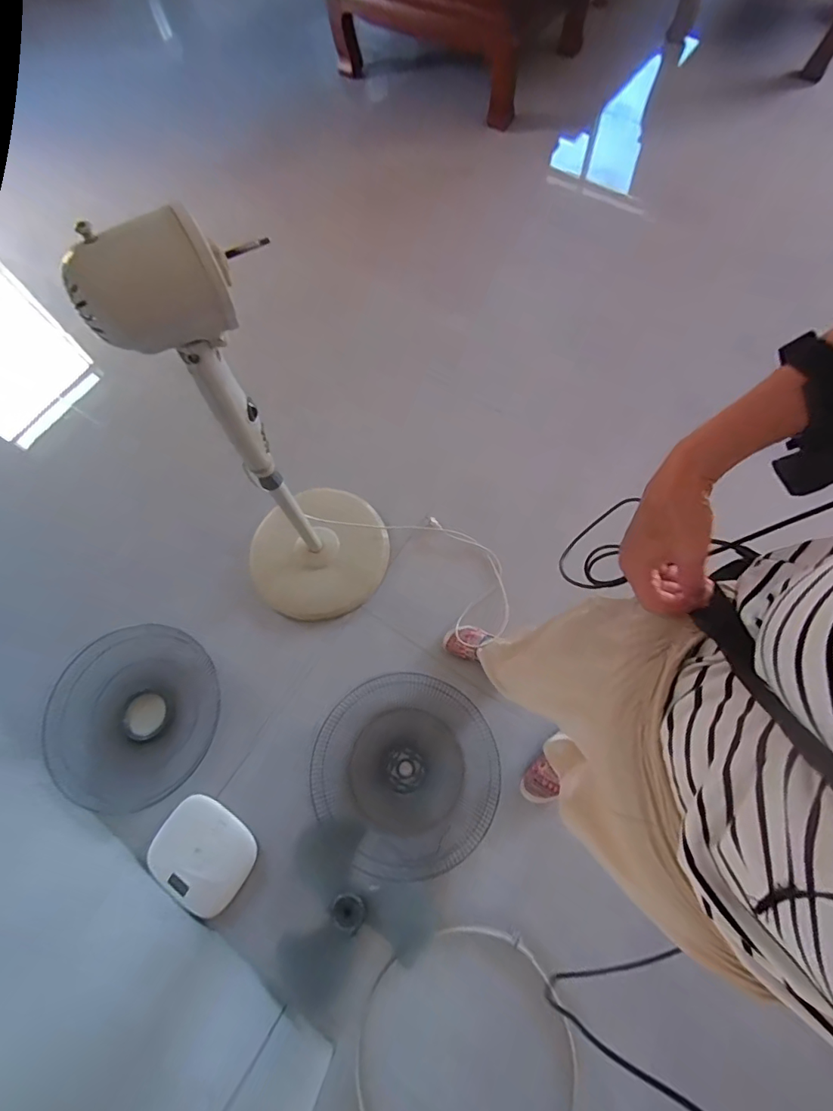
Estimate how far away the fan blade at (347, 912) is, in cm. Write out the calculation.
Endpoints: (318, 821), (318, 1015)
Real size ≈ 42.3 cm
Size in the image = 1015 - 821 = 194 px
Focal length ≈ 480 px
Depth = focal length × real size / size in the image = 480 × 42.3 / 194 = 104.7 cm
